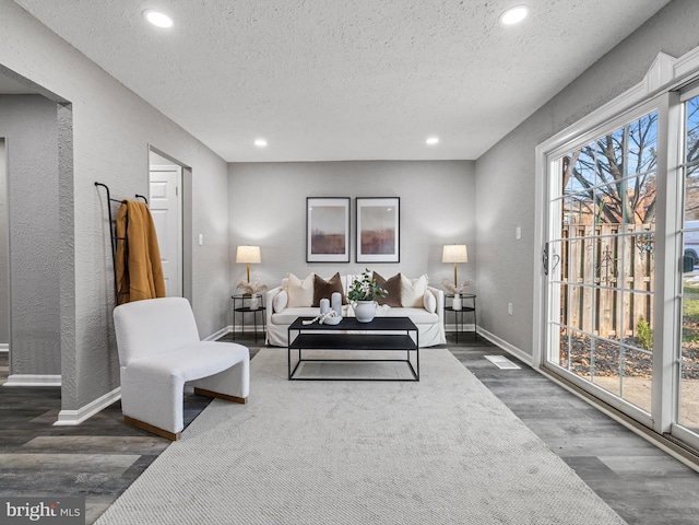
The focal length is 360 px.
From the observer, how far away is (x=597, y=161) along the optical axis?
2666 mm

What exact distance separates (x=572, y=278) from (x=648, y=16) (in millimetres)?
1810

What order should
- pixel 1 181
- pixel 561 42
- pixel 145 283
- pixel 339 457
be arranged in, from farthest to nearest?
pixel 1 181 > pixel 145 283 > pixel 561 42 > pixel 339 457

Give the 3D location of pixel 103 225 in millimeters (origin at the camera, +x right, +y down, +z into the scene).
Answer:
(-1790, -266, 2582)

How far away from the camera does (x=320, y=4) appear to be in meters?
1.92

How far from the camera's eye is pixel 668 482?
1.66 meters

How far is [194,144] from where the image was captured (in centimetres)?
408

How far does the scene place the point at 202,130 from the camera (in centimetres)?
383

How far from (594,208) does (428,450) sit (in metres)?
2.15

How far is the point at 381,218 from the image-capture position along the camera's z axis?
5.11 meters

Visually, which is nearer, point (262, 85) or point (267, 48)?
point (267, 48)

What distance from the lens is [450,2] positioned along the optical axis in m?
1.91

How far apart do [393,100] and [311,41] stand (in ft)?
3.48

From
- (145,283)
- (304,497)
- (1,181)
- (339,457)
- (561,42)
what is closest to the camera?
(304,497)

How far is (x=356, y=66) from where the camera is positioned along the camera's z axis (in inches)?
100.0

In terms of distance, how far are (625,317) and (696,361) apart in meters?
0.50

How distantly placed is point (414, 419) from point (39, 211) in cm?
340

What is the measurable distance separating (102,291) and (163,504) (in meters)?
1.65

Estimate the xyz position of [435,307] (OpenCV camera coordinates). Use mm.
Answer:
(1025, 542, 4250)

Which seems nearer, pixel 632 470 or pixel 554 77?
pixel 632 470

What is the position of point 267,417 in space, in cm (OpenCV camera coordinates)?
(-55, 103, 237)

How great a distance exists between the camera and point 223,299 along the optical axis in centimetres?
497

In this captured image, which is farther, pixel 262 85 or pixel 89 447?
pixel 262 85
